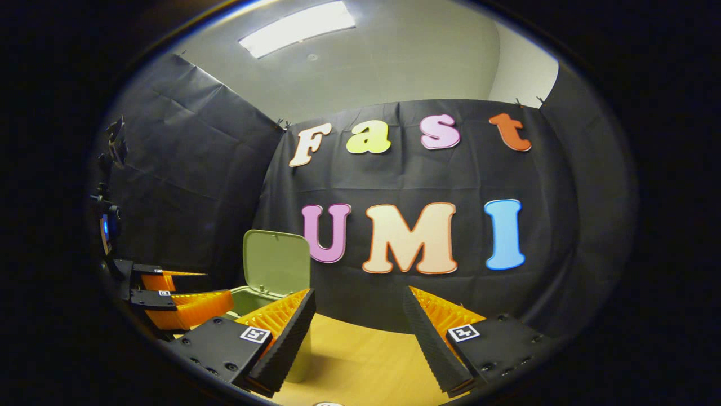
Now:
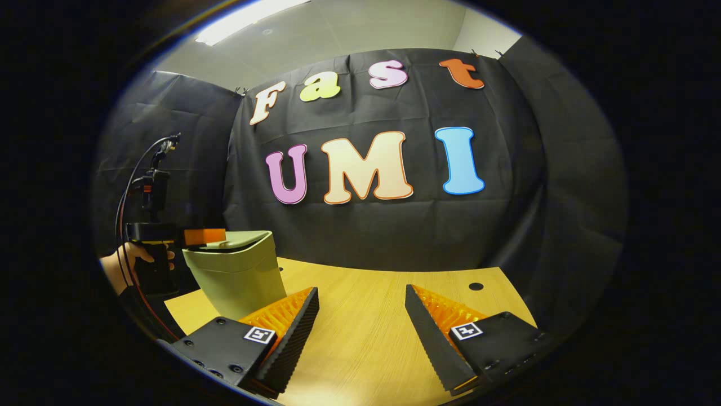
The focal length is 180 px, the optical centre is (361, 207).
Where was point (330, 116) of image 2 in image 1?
[378, 175]
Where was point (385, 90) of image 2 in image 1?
[437, 152]
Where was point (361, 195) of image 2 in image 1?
[403, 268]
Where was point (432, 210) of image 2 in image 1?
[472, 285]
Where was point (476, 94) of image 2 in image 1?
[524, 158]
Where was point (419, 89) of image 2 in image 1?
[471, 153]
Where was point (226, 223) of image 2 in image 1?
hidden
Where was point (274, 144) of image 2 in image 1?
[314, 196]
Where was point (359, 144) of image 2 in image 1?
[407, 213]
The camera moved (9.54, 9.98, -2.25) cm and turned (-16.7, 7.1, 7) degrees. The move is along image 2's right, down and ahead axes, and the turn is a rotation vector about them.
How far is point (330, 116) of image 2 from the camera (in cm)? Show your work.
Match in image 1: (378, 175)
Lens distortion: too large to triangulate
Depth by eye ≈ 75.0 cm
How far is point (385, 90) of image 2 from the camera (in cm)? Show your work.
Match in image 1: (437, 152)
Lens distortion: too large to triangulate
Depth by eye ≈ 67.3 cm
